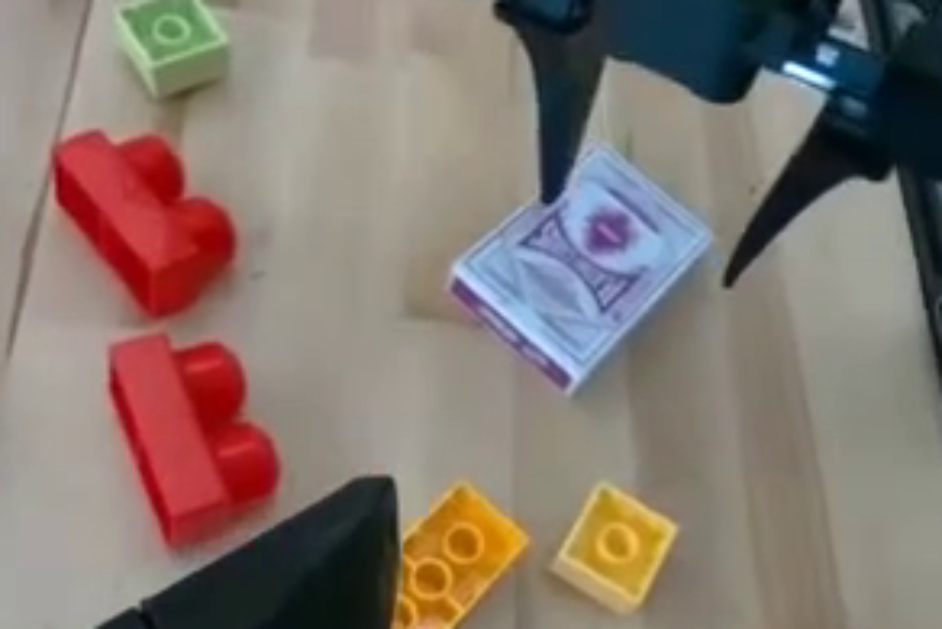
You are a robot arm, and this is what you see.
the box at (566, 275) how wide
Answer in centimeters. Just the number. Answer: 6.1
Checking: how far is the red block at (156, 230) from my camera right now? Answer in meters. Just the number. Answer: 0.356
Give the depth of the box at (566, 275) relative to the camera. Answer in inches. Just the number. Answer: 15.9
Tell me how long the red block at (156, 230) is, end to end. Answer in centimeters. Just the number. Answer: 6.9
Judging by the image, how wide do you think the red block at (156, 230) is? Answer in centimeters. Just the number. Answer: 3.9
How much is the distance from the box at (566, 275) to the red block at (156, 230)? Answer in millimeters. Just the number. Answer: 148
